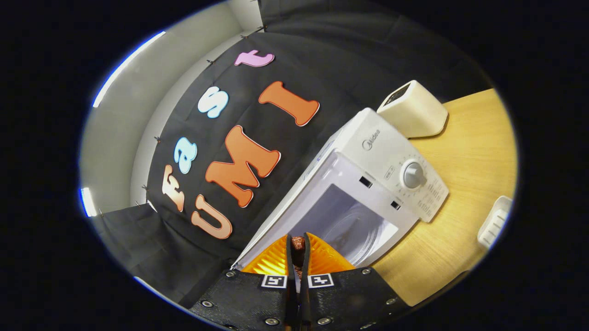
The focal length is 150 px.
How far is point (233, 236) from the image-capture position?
791 millimetres

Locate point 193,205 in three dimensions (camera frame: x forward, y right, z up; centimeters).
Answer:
(79.1, -68.3, -28.0)

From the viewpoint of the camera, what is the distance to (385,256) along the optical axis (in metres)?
0.223

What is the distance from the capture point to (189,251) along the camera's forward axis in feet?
2.564

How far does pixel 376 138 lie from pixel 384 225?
21.8 centimetres

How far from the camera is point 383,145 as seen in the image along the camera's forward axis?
6.56 inches

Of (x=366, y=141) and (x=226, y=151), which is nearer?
(x=366, y=141)

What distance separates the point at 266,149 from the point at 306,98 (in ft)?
1.148

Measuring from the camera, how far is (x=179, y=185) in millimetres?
795

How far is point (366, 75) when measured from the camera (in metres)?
0.584

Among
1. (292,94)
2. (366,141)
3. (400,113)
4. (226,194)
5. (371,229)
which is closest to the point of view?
(366,141)

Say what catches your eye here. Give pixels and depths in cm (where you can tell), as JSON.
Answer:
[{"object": "white tray", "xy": [494, 223]}, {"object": "white boxy appliance", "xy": [412, 110], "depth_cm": 26.8}]

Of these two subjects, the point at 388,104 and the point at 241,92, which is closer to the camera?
the point at 388,104

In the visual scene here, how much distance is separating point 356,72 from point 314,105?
354mm

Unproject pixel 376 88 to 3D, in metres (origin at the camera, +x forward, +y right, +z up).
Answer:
(0.588, 0.433, 0.491)

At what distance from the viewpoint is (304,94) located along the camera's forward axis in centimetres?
65.1

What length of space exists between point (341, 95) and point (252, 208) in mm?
814

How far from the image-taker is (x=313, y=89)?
0.642 m
